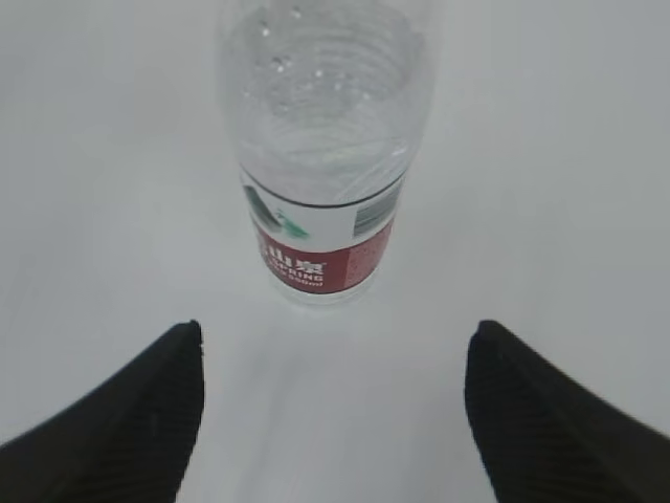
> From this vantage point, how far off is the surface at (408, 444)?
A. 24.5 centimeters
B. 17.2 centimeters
A
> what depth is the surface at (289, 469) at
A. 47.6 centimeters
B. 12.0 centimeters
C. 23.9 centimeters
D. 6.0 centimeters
C
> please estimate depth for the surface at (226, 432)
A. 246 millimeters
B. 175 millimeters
A
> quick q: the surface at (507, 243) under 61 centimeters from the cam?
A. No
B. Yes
B
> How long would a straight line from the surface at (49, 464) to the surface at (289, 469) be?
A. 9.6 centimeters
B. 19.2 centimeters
B
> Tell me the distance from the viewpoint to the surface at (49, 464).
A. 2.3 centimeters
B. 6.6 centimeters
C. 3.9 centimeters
B
